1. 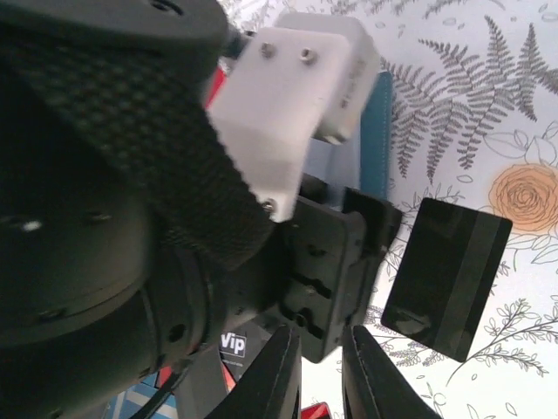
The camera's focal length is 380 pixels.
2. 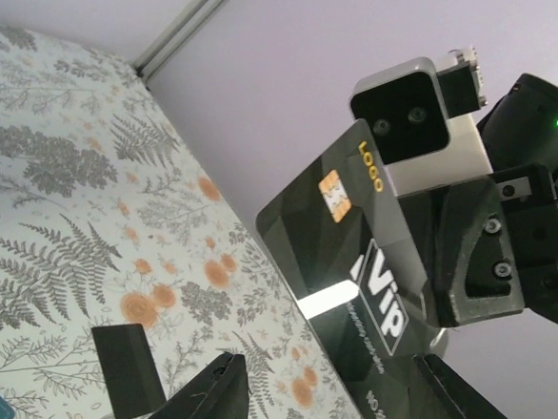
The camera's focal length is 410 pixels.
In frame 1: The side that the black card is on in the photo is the right.
